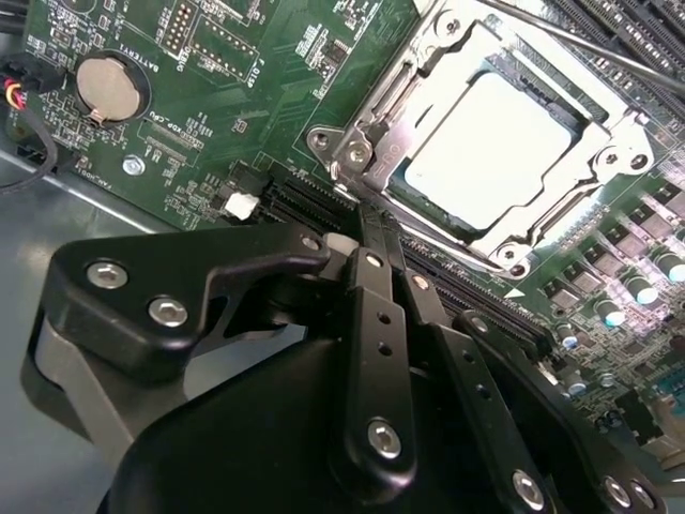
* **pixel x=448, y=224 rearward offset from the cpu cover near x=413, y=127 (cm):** 2.5
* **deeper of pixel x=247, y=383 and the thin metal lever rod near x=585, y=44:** thin metal lever rod near x=585, y=44
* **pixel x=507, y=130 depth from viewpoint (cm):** 13.3
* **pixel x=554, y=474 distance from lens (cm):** 8.5
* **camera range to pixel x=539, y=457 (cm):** 9.1
